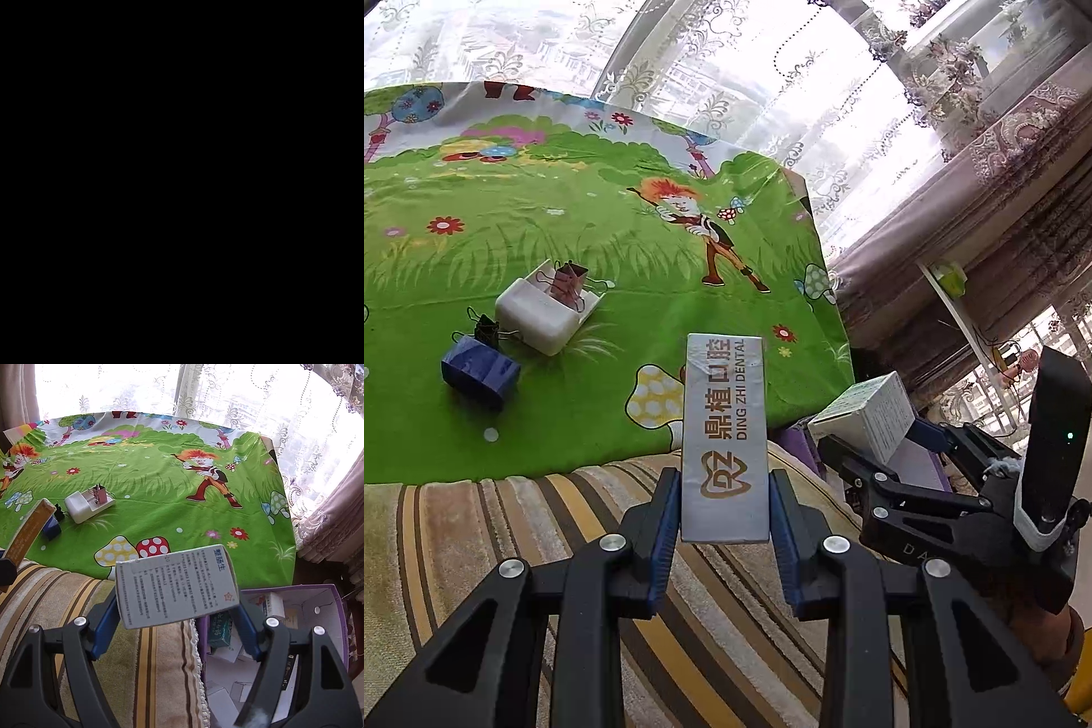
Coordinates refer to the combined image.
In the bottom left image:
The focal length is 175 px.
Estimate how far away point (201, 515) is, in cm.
31.0
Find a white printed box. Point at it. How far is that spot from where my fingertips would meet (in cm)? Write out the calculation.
Where the fingertips would meet: at (178, 588), depth ≈ 12.9 cm
White printed box: at (174, 588), depth ≈ 9.3 cm
Ahead = object depth - fingertip depth = 9.3 - 12.9 = -3.6 cm
Right of the fingertips ≈ -0.3 cm
Down from the fingertips ≈ -1.0 cm
Total distance = √(ahead² + right² + down²) = √((-3.6)² + (-0.3)² + (-1.0)²) = 3.7 cm
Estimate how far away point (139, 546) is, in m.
0.25
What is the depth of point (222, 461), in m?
0.47
